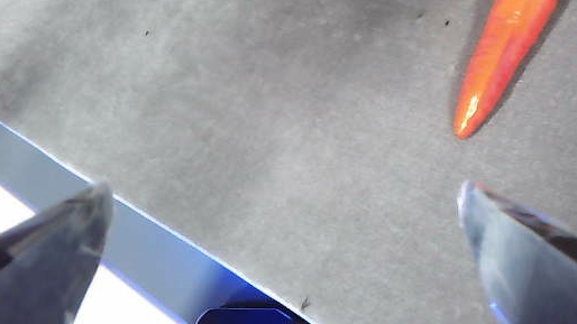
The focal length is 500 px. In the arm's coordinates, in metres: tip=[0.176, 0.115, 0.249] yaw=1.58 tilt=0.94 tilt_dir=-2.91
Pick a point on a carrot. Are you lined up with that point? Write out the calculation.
Carrot: at (524, 5)
Where the gripper would land if it went straight down: (391, 321)
Offset right in the image: about 0.119 m
Offset up in the image: about 0.201 m
Image right, in the arm's axes = (cos(yaw), sin(yaw)) = (cos(1.58), sin(1.58)) = (-0.009, 1.000)
Image up, in the arm's axes = (-sin(yaw), cos(yaw)) = (-1.000, -0.009)
Move = offset right * image right + offset up * image up = 0.119 * (-0.009, 1.000) + 0.201 * (-1.000, -0.009) = (-0.202, 0.117) m
Target = tip + move = (0.176, 0.115) + (-0.202, 0.117) = (-0.026, 0.232) m
Distance to move = sqrt((-0.202)^2 + 0.117^2) = 0.233 m
Lined up (within 0.02 m)? 0.233 >= 0.02, so no
